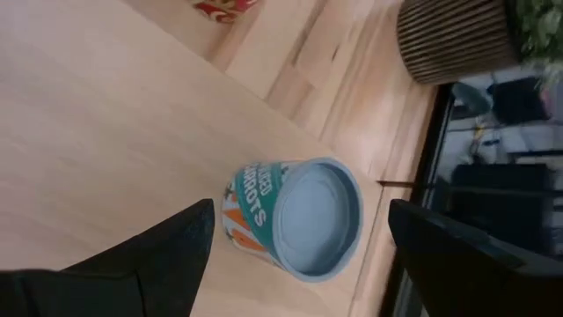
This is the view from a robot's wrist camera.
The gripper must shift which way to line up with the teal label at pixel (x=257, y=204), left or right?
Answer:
Left
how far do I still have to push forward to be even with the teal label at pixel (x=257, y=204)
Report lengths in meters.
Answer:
About 0.033 m
